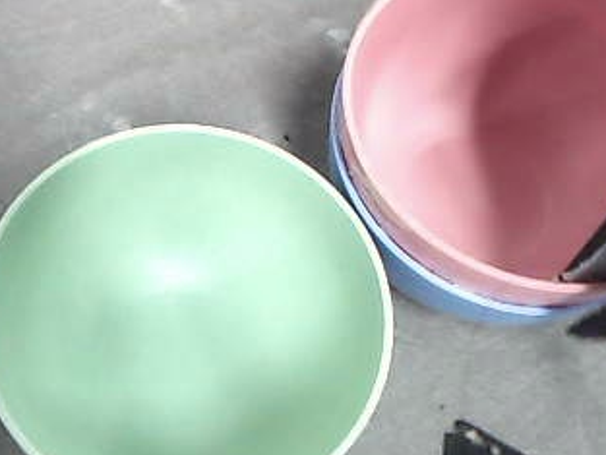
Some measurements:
The blue bowl at <428, 285> is how far from the camera? Answer: 350 millimetres
Camera-to-green bowl at <179, 326> range? Answer: 389 millimetres
Range to the spot at pixel <397, 405>? Answer: 391 millimetres
Depth check: is the spot at pixel <277, 119> in front of the spot at pixel <246, 339> from the camera's point of view? (Y/N) Answer: N
Work out how far the blue bowl at <428, 285> is from the green bowl at <179, 326>. Answer: 113 millimetres
Depth of the spot at pixel <64, 111> from the viewer? Answer: 434 millimetres
is the spot at pixel <221, 308> more distant from the lens than the spot at pixel <12, 424>
(Y/N) Answer: Y
Depth of the spot at pixel <264, 333> from the viewer? Answer: 382 millimetres
